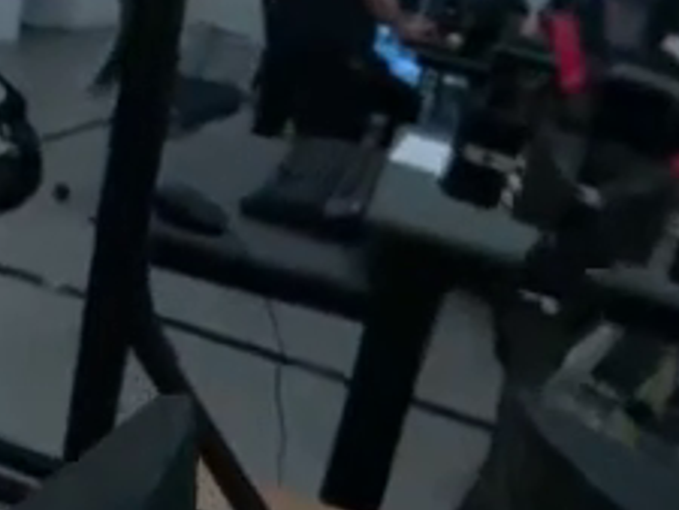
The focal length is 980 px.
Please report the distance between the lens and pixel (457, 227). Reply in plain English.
Close to 111.1 cm.
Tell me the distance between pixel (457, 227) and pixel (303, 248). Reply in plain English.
Straight line: 18.5 cm.
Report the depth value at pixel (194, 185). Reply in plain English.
It's 123.3 cm away.
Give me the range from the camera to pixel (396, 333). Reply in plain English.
112.1 cm, roughly.
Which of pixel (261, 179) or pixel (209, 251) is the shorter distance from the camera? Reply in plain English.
Pixel (209, 251).
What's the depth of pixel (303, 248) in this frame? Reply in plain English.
Maybe 116.7 cm.
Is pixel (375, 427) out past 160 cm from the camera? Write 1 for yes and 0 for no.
0
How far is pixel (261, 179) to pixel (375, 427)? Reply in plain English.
That's roughly 39.6 cm.
